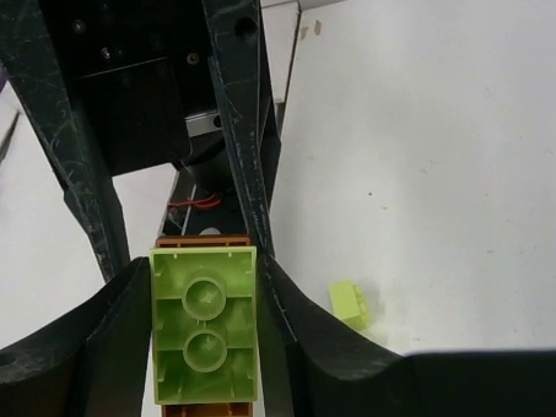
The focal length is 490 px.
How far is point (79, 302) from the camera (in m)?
0.54
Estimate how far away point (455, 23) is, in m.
0.53
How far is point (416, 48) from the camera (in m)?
0.54
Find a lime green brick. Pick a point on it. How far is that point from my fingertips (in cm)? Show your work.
Where the fingertips would meet: at (206, 266), depth: about 14.9 cm
Lime green brick: at (205, 358), depth: about 14.8 cm
Ahead = object depth - fingertip depth = 14.8 - 14.9 = -0.1 cm
Right of the fingertips: about 0.0 cm
Down from the fingertips: about 2.8 cm
Total distance = sqrt(ahead^2 + right^2 + down^2) = sqrt((-0.1)^2 + 0.0^2 + 2.8^2) = 2.8 cm
